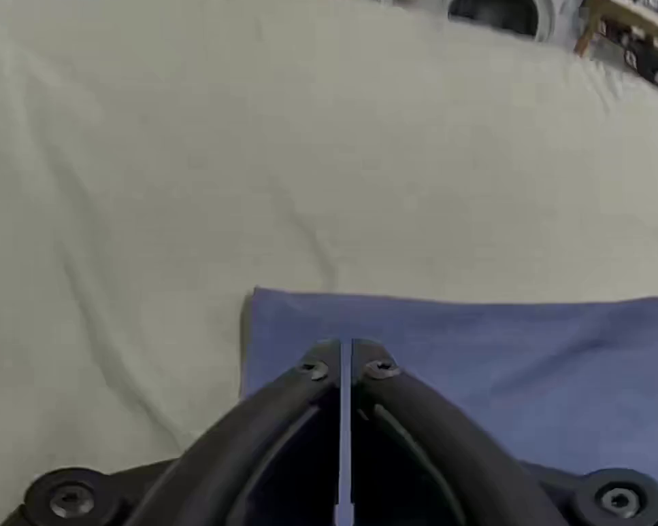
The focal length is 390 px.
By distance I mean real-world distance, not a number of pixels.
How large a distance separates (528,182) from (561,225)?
2.43 inches

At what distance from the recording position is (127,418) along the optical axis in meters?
0.184

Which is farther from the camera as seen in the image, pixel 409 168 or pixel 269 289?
pixel 409 168

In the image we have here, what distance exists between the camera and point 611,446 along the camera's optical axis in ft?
0.688

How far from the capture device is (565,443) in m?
0.211

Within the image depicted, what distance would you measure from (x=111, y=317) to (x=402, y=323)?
0.584ft

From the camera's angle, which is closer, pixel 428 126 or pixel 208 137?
pixel 208 137

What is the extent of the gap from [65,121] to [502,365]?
41.0 cm

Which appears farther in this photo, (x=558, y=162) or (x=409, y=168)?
(x=558, y=162)

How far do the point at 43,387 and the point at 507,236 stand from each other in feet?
1.168

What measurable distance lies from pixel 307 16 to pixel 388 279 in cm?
50.4

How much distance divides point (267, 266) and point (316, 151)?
131 millimetres

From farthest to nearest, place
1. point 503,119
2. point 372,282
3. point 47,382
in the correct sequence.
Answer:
point 503,119 → point 372,282 → point 47,382

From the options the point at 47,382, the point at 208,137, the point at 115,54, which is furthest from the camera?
the point at 115,54

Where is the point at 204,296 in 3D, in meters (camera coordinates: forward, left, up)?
(0.234, 0.076, -0.023)

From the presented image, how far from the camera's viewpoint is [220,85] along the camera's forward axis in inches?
14.50

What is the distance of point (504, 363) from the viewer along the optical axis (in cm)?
23.9

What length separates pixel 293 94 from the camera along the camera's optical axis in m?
0.384

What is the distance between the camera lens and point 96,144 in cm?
28.3

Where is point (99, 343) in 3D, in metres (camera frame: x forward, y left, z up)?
(0.201, 0.132, -0.053)

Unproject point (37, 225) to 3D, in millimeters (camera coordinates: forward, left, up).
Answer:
(229, 209, 14)

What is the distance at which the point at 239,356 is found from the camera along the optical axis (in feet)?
0.716

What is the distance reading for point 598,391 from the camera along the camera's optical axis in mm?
234
